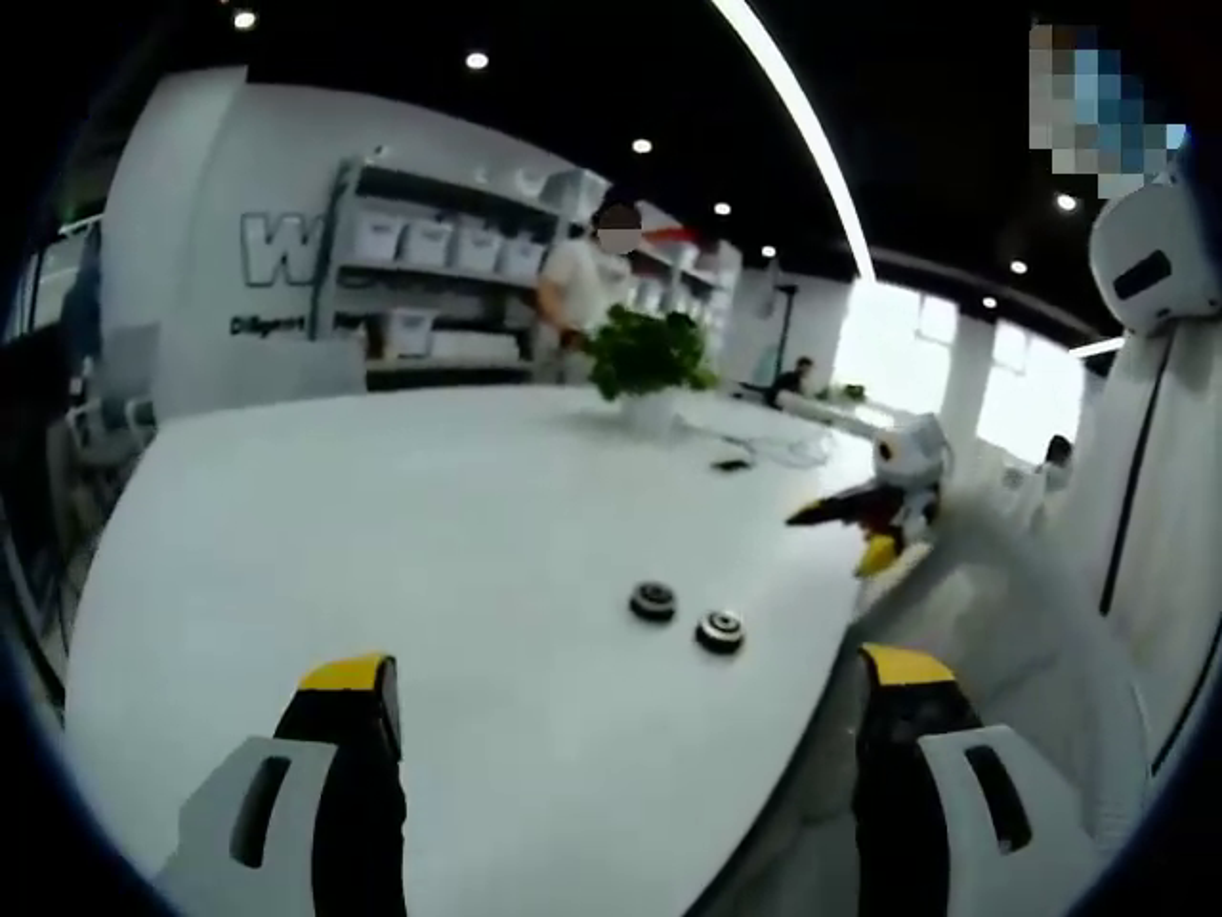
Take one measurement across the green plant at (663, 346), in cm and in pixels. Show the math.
True size ≈ 27.5 cm
Endpoints: (591, 355), (703, 342)
Apparent size = sqrt((703 - 591)^2 + (355 - 342)^2) = 113 px
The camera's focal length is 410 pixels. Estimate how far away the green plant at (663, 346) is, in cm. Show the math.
Distance = focal length * true size / apparent size = 410 * 27.5 / 113 = 99.8 cm
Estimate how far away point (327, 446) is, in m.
0.571
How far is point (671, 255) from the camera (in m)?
3.429
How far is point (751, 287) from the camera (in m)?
4.911
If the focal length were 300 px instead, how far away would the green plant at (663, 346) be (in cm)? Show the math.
Distance = focal length * true size / apparent size = 300 * 27.5 / 113 = 73.0 cm
